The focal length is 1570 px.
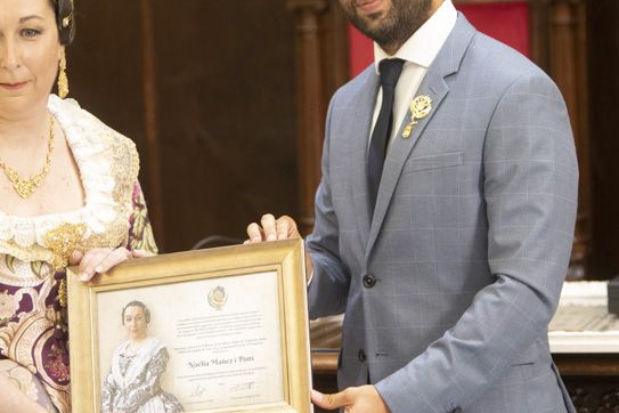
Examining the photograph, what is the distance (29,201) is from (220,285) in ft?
1.19

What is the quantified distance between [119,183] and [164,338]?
34 cm

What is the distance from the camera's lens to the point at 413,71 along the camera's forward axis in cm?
264

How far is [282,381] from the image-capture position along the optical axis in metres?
2.47

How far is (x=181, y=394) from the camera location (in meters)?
2.48

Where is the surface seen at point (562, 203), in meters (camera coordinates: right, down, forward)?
(0.40, 0.00, 2.49)

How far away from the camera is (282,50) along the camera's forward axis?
677 cm

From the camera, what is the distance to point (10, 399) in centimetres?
245

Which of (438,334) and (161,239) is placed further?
(161,239)

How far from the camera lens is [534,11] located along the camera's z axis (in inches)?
233

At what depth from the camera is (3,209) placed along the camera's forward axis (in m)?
2.56

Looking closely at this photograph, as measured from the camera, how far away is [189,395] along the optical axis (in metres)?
2.49

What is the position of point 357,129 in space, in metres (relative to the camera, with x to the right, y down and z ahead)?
(0.08, -0.13, 2.70)

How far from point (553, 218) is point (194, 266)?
571 mm

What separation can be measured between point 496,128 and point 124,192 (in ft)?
2.17

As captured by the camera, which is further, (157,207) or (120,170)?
(157,207)

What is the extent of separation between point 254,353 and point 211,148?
4.44 metres

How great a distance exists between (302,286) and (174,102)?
14.7ft

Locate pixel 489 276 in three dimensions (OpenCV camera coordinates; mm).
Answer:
(291, 113, 2542)

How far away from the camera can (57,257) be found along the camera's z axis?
8.39 ft

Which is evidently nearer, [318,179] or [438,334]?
[438,334]
